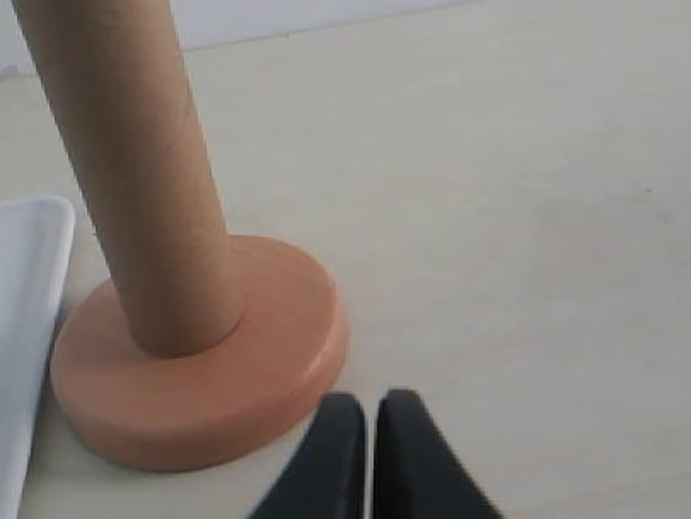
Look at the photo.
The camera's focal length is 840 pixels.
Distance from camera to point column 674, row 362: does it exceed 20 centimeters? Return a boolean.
True
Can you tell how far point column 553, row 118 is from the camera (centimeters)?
50.5 centimeters
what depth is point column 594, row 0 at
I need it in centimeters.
64.0 centimeters
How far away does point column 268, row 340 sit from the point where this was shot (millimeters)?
359 millimeters
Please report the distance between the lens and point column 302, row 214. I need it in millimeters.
466 millimeters
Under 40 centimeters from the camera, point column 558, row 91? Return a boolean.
False
